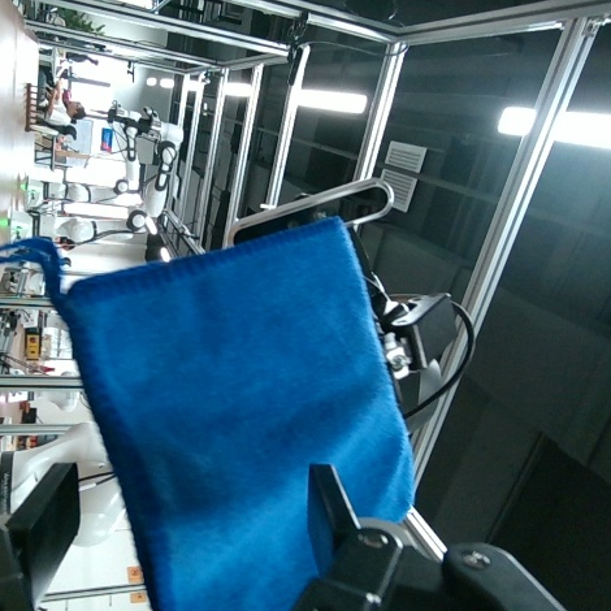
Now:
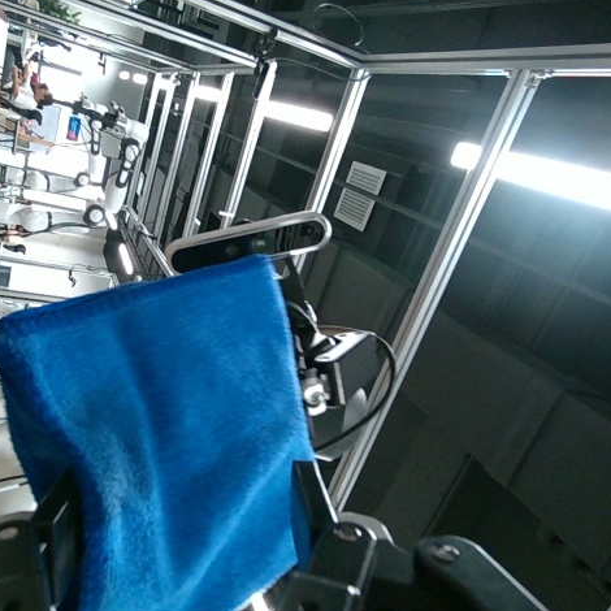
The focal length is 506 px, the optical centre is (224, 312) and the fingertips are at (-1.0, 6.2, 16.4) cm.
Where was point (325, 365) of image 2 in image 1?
[404, 329]
